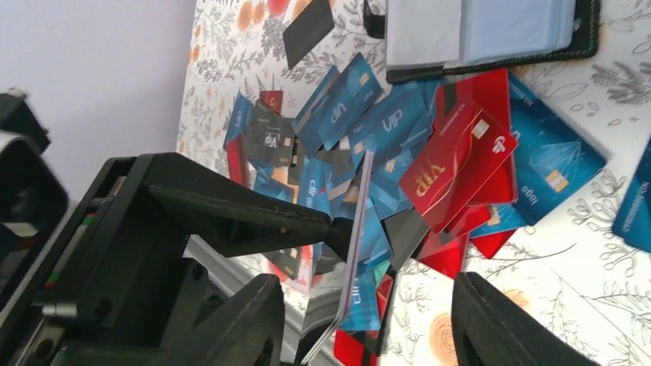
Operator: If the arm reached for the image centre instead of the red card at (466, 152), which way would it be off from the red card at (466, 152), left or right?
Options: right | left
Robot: left
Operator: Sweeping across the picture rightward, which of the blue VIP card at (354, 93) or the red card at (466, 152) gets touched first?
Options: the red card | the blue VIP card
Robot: the blue VIP card
